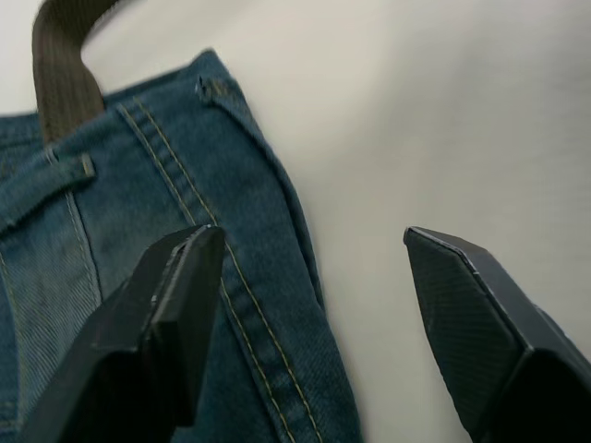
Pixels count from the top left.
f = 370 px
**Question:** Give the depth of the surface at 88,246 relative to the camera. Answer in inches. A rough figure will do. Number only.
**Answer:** 5

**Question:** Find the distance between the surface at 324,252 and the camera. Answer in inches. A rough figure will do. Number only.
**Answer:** 5

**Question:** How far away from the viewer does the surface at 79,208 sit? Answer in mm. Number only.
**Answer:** 134

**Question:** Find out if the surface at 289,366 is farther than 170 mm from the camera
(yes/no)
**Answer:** no

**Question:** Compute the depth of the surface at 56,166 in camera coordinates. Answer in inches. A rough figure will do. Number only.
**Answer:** 5

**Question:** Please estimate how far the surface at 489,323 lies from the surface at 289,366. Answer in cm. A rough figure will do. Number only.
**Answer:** 6

